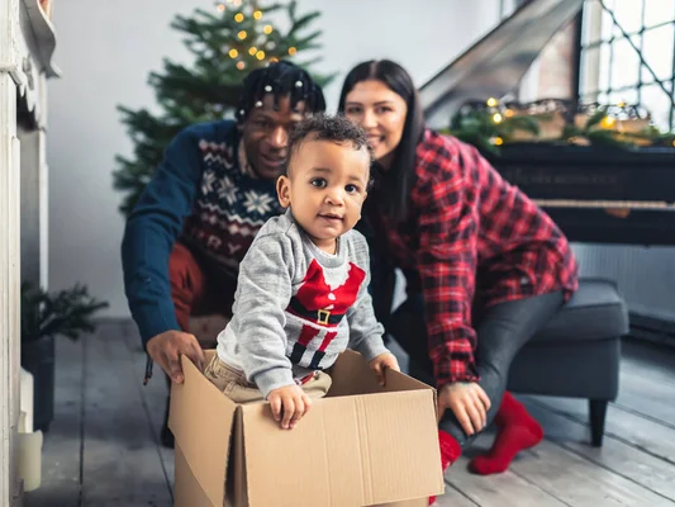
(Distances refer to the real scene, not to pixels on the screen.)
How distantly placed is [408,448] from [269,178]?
2.89ft

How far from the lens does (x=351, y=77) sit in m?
1.75

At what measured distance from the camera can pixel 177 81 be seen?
3.01 metres

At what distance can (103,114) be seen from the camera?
3.88 m

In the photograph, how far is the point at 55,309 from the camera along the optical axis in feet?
6.74

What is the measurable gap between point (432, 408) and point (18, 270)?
0.70m

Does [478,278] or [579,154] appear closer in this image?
[478,278]

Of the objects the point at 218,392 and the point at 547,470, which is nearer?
the point at 218,392

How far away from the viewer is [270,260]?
3.65ft

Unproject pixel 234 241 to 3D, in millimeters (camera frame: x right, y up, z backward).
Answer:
(-243, 29, -1824)

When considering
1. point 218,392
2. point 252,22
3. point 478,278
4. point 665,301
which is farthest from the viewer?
point 665,301

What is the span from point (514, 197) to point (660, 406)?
0.99 metres

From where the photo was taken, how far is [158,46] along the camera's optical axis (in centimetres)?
392

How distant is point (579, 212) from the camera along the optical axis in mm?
2547

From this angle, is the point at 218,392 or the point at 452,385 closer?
the point at 218,392

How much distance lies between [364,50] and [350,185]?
129 inches

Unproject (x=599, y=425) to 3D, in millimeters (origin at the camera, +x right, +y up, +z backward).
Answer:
(684, -448, -2008)

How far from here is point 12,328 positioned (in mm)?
1209

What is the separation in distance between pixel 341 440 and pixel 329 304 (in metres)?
0.21

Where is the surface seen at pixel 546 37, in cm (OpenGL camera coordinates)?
(77, 80, -285)

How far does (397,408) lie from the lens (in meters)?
1.07

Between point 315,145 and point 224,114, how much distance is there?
82.9 inches

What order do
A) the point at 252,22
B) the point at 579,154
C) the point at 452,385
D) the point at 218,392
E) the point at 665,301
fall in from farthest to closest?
1. the point at 665,301
2. the point at 252,22
3. the point at 579,154
4. the point at 452,385
5. the point at 218,392
